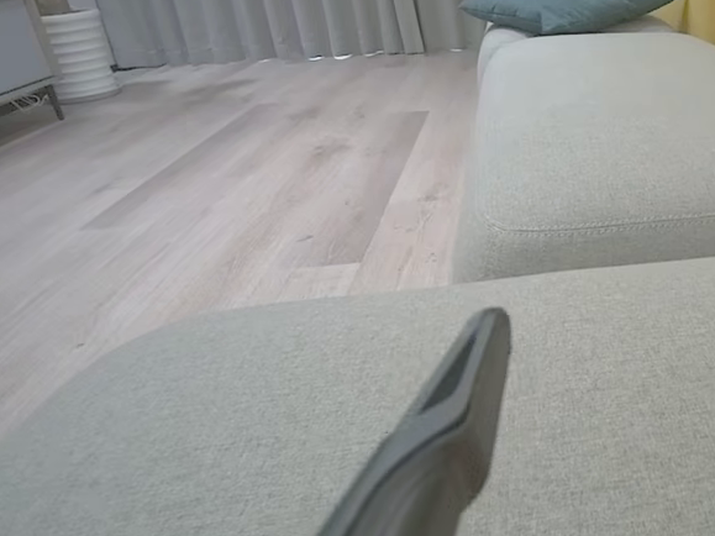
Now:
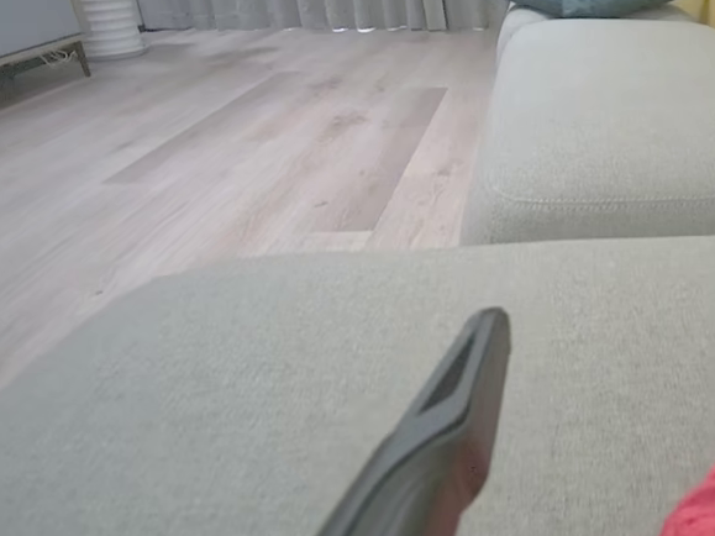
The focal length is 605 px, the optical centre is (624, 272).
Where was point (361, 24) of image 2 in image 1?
[337, 51]
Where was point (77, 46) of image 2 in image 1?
[48, 89]
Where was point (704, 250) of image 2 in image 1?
out of view
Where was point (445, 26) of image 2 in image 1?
[422, 49]
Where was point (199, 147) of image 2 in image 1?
[178, 186]
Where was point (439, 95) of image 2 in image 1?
[420, 119]
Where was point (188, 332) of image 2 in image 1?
[167, 403]
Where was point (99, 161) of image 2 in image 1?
[76, 206]
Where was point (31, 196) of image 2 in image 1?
[7, 247]
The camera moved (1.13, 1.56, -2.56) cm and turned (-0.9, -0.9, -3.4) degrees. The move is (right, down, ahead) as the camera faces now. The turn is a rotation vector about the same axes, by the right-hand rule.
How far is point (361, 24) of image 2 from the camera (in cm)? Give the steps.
Same point in image 1: (337, 51)
Lens distortion: small
With the camera's turn undone = (337, 51) rotated by (0.9, 0.9, 3.4) degrees = (361, 25)
Parallax in y = 25 − 24 = 1 px, too small to triangulate
Estimated depth ≈ 343.5 cm
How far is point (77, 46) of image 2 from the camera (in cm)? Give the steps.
Same point in image 1: (48, 89)
Lens distortion: too large to triangulate
Estimated depth ≈ 235.4 cm
